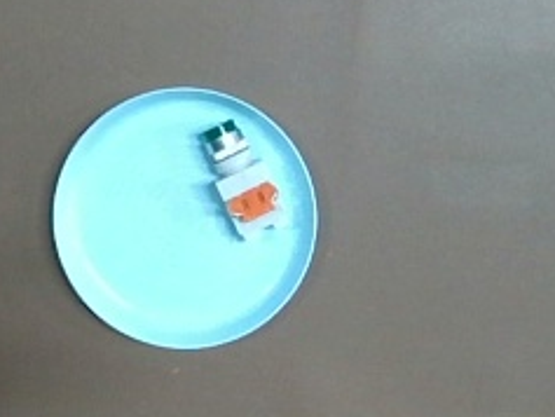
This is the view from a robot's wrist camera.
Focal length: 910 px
1. Would the light blue plate go between two walls 3 inches apart? True or false?
false
2. Tell me the distance from the viewpoint to the light blue plate. Give it in inches. Leave out the unit.
25.5
